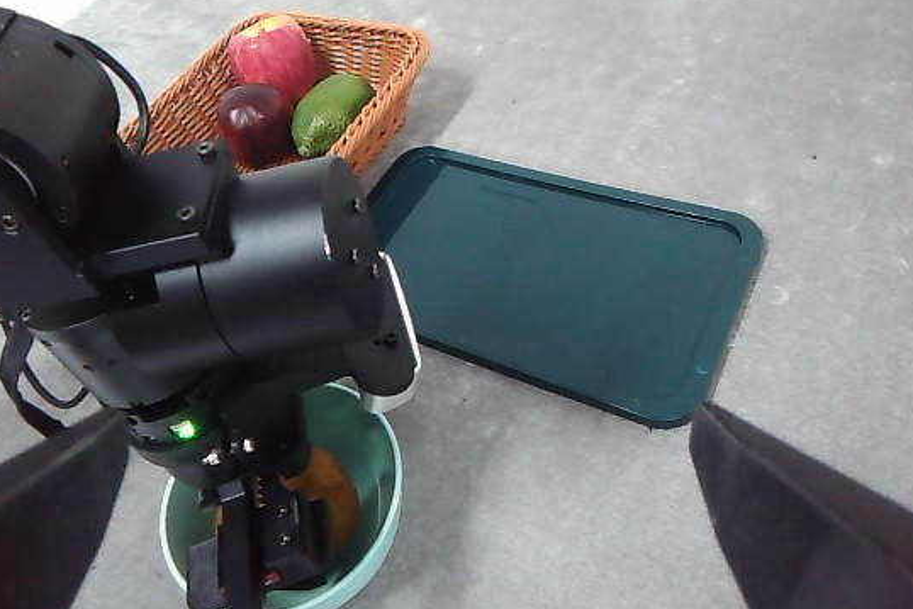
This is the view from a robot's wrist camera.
| approach-axis distance from the gripper tips to the flat dark teal tray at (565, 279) (inches) | 13.4 |
| the flat dark teal tray lateral offset from jaws (inches) | right: 3.9 |
